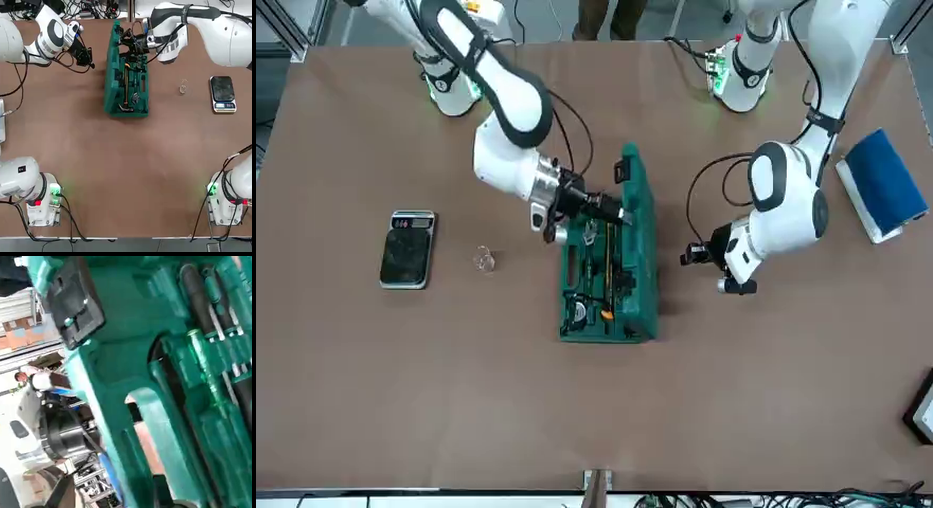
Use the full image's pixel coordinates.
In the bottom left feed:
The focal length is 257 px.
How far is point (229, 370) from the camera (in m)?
0.229
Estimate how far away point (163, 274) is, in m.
0.217
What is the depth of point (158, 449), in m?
0.193
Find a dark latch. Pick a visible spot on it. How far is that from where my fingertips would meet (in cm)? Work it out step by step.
Where the fingertips would meet: at (114, 484), depth ~ 15.6 cm
Dark latch: at (75, 297), depth ~ 14.3 cm
Forward = object depth - fingertip depth = 14.3 - 15.6 = -1.3 cm
Right of the fingertips ~ -2.1 cm
Down from the fingertips ~ -10.9 cm
Distance = sqrt(forward**2 + right**2 + down**2) = sqrt((-1.3)**2 + (-2.1)**2 + (-10.9)**2) = 11.2 cm
